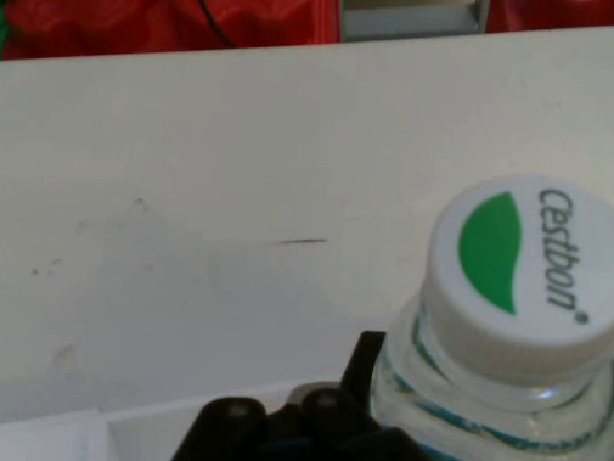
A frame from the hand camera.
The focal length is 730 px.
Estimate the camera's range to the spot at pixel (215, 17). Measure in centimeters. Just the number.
63.5
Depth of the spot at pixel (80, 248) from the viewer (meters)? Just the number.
0.434
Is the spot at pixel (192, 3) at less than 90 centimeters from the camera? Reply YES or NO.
YES.
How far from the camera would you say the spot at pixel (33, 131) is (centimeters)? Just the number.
49.0
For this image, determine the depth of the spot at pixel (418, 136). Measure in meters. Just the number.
0.461
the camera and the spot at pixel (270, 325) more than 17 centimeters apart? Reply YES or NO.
YES.
